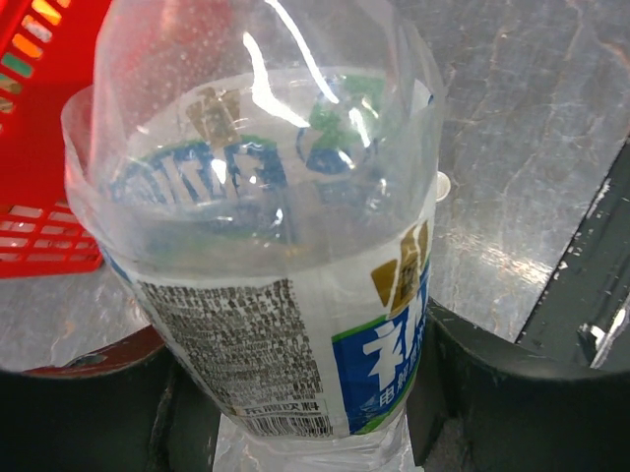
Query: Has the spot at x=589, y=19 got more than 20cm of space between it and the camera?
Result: yes
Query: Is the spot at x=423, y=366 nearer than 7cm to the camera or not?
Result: no
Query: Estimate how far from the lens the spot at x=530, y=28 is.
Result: 40.6cm
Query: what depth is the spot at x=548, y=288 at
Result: 36.2cm
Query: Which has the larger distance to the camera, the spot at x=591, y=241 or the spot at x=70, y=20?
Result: the spot at x=591, y=241
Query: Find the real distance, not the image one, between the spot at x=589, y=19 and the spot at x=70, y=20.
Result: 48.8cm
